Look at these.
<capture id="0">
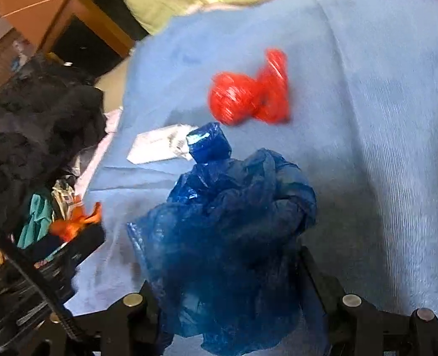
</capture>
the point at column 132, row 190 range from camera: 0.36 m
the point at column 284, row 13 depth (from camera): 0.40 m
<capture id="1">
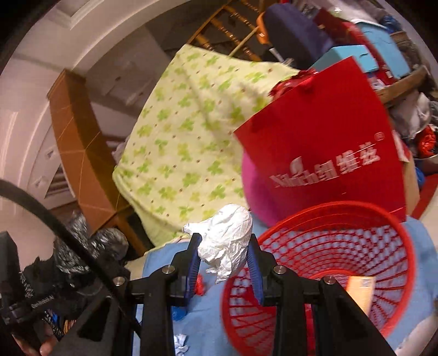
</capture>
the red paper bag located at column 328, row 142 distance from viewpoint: 0.23 m
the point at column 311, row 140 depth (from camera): 0.24 m
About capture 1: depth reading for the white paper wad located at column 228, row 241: 0.11 m
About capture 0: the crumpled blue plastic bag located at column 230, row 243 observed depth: 0.09 m
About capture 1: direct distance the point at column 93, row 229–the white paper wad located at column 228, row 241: 1.49 m
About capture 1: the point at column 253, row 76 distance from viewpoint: 0.61 m
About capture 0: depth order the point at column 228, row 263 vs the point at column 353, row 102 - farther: the point at column 353, row 102
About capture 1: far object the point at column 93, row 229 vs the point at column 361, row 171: the point at column 93, row 229
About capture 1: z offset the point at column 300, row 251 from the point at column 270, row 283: 0.19 m
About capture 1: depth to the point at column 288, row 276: 0.07 m
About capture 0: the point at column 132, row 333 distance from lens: 0.06 m
